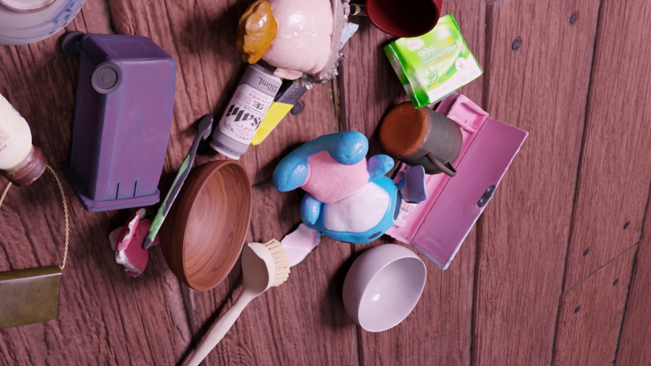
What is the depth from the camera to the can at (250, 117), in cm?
75.4
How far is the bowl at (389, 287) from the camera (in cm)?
98.7
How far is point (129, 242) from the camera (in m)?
0.71
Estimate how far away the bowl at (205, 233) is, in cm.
74.6
